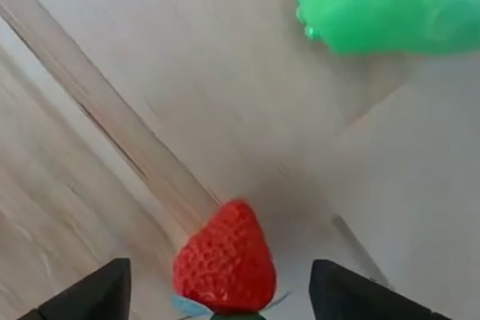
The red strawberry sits 11.2 centimeters from the camera.
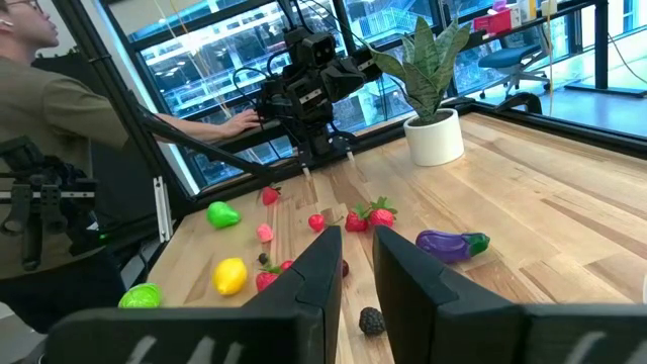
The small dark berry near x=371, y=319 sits 29.9 centimeters from the camera.
